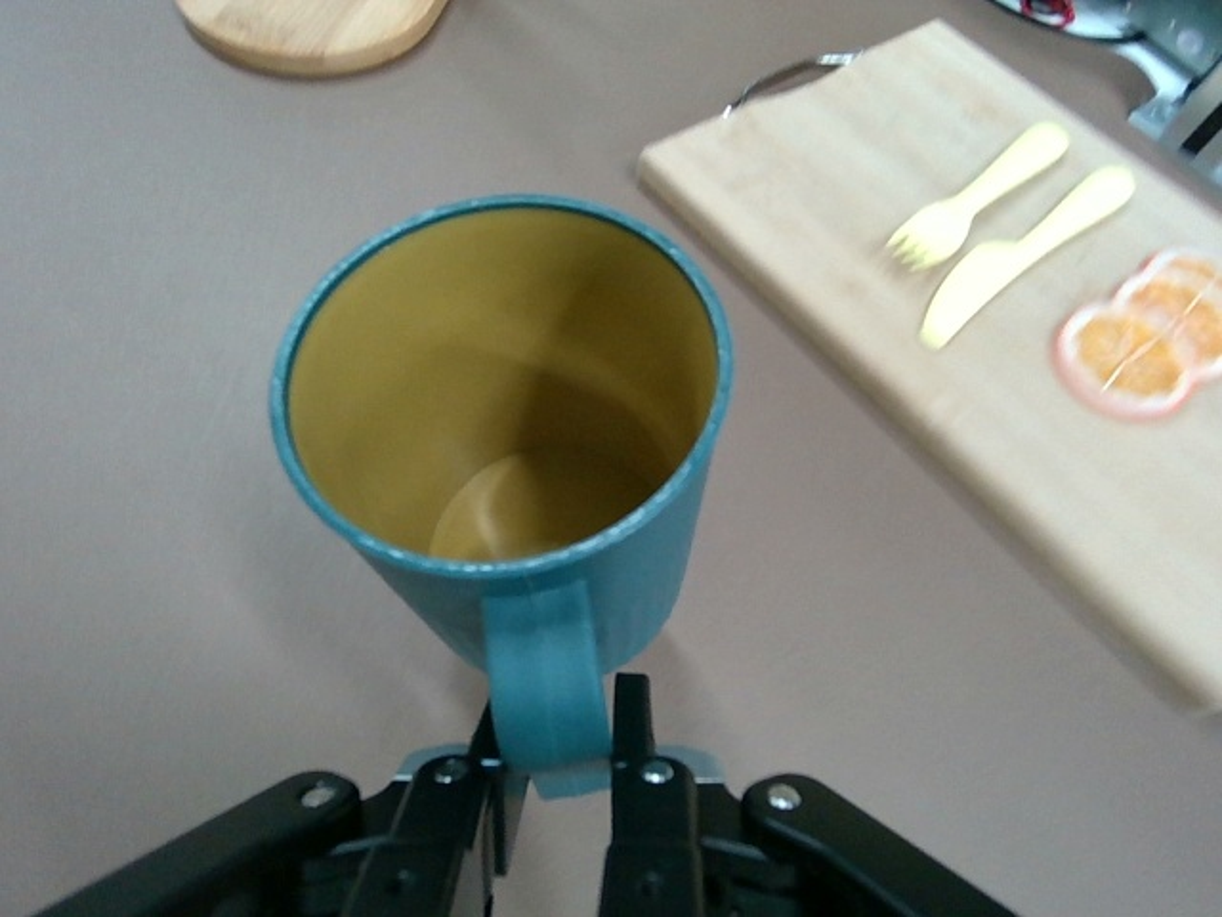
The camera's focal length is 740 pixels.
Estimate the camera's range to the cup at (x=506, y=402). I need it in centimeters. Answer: 20.1 cm
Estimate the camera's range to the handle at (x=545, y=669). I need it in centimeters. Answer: 11.6 cm
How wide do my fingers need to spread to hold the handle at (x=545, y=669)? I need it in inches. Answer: 0.7 in
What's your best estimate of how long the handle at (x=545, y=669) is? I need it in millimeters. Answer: 29 mm
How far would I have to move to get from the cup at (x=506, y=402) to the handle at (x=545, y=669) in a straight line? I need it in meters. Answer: 0.100 m
